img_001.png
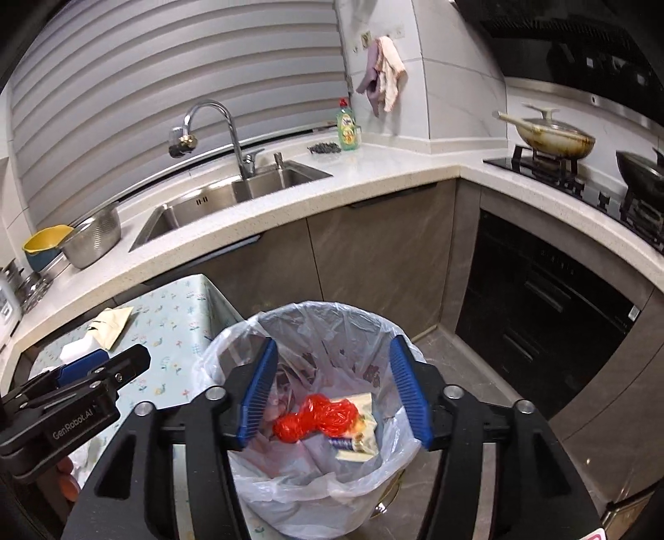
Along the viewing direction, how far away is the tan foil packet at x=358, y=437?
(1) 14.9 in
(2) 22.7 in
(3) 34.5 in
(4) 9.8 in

(1)

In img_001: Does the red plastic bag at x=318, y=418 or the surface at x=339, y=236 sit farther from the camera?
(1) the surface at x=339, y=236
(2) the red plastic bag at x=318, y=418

(1)

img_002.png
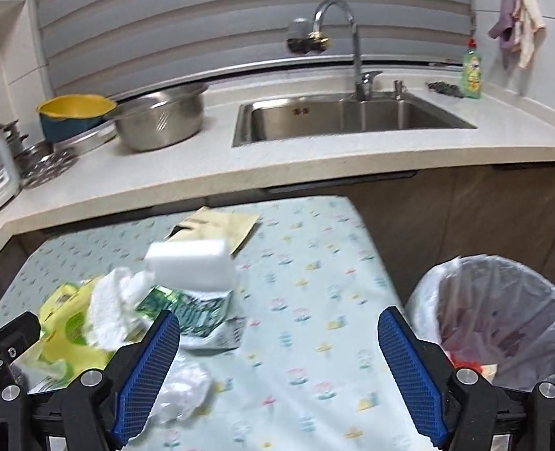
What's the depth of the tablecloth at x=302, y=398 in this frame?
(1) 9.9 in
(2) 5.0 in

(1)

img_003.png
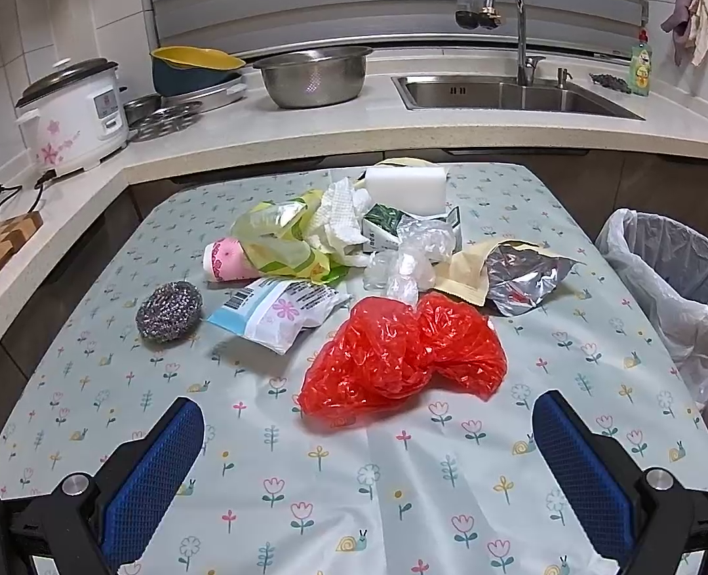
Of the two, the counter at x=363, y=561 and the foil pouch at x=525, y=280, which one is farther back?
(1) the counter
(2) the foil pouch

(2)

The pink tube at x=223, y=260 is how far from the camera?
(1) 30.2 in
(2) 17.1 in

(2)

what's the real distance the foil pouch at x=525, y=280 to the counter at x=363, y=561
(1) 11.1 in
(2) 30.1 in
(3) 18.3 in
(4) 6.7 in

(1)

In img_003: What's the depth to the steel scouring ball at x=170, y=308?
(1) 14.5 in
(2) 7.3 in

(1)

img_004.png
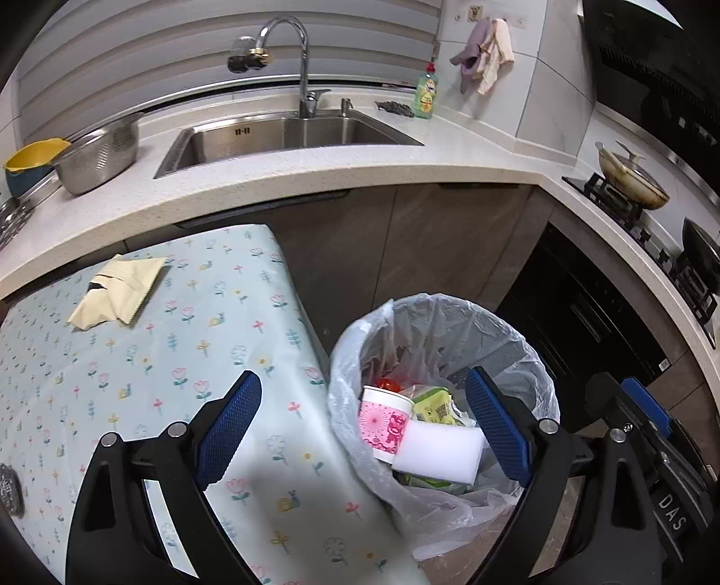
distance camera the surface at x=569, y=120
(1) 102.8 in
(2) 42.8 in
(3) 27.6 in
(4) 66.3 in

(3)

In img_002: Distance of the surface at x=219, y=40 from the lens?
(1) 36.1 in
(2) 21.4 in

(1)

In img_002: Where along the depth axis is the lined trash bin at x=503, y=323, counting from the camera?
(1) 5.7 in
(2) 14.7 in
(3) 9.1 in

(2)

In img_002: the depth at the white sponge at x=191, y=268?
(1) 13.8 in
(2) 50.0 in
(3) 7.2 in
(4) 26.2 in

(1)

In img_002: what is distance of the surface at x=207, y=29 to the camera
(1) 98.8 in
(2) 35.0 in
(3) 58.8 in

(2)

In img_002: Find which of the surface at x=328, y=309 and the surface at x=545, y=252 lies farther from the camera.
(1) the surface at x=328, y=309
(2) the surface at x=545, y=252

(2)

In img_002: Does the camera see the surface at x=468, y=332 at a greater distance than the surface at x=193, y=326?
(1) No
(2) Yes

(2)

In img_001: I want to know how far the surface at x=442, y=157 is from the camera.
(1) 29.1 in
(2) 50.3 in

(1)

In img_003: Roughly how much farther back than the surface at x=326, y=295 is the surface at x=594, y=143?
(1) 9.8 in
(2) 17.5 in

(1)

